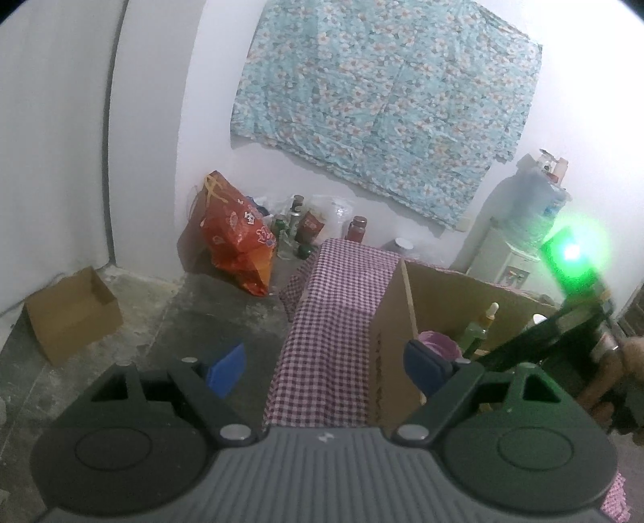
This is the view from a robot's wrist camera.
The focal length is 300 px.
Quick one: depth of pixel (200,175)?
Maybe 102.1 cm.
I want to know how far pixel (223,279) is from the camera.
The camera is 116.0 cm from pixel (223,279).
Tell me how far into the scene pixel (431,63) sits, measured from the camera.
Pixel (431,63) sits about 105.8 cm away.
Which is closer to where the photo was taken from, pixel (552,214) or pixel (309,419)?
Pixel (309,419) sits closer.
